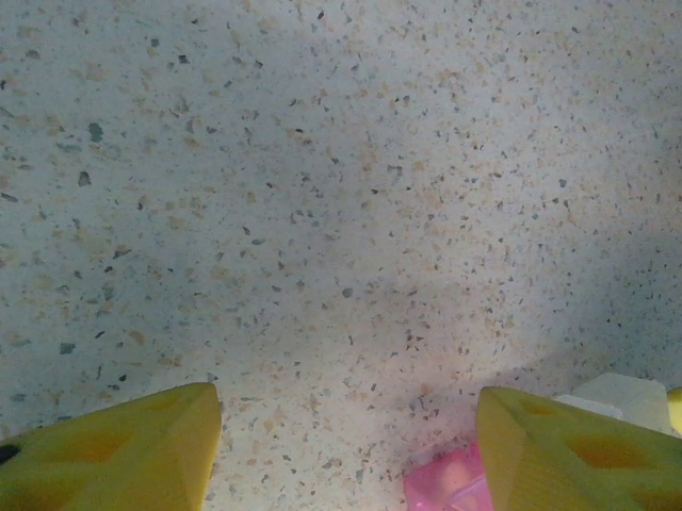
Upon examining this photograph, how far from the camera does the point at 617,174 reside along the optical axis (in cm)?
19.1

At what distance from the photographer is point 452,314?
146 millimetres

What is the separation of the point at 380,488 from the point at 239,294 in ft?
0.26

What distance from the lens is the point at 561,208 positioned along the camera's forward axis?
0.17 metres

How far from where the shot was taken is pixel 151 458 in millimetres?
61

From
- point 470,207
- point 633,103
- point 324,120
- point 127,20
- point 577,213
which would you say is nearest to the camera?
point 127,20

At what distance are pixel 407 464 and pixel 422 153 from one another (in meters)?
0.10

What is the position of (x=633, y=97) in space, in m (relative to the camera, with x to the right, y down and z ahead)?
(0.142, -0.076, 0.198)

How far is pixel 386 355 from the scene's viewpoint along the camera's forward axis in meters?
0.13

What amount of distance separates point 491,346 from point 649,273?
0.11 metres

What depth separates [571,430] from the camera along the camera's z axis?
67 millimetres

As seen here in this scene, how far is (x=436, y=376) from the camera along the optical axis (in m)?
0.14

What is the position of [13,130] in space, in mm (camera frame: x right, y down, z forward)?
(-74, -28, 93)

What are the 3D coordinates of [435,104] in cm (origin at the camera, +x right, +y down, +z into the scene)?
(3.3, -5.3, 14.6)

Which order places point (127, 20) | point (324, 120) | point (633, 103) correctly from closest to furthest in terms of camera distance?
point (127, 20) → point (324, 120) → point (633, 103)

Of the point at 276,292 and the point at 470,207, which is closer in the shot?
the point at 276,292

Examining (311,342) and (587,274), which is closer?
(311,342)

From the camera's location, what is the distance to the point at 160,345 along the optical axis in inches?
4.15

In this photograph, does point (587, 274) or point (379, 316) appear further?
point (587, 274)

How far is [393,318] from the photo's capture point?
5.34 inches

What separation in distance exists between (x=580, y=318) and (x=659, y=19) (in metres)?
0.16

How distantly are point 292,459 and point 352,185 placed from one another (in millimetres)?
84

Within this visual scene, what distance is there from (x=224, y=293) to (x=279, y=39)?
7.6cm
